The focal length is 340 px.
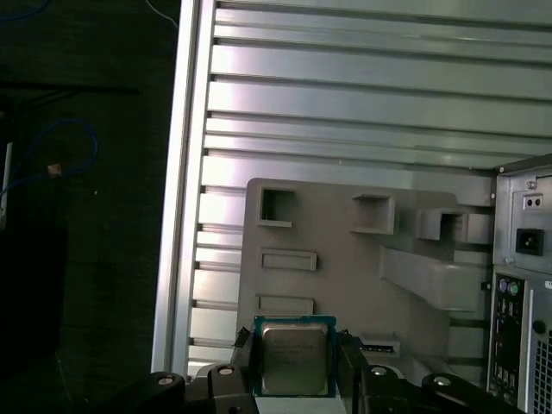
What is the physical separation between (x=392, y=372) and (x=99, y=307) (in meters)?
1.315

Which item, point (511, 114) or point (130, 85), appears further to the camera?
point (130, 85)

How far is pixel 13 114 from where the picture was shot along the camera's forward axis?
1144 millimetres

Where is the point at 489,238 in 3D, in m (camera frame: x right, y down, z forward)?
(0.224, 0.029, 0.356)

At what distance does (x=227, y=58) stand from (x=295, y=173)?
5.67 inches

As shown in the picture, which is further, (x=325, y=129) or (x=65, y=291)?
(x=65, y=291)

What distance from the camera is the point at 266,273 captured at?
1.140 ft

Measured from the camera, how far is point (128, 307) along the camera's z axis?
1.205 metres

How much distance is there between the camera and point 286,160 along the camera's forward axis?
1.181ft

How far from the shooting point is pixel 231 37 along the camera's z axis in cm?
36.5

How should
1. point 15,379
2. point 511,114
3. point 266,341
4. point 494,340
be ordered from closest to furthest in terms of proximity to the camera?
point 266,341 → point 494,340 → point 511,114 → point 15,379

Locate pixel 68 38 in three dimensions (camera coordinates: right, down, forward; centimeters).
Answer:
(-76.0, -63.2, 123.2)

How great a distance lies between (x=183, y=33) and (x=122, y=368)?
3.969 ft

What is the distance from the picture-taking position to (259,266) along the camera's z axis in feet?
1.108

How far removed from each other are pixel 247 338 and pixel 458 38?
0.385 metres

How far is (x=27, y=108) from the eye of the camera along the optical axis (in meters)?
1.225

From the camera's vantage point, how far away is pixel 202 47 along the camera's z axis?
1.189 ft

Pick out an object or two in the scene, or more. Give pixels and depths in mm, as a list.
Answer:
- cpu (295, 358): 150 mm
- grey moulded holder tray (346, 259): 349 mm
- silver slatted tabletop (346, 104): 361 mm
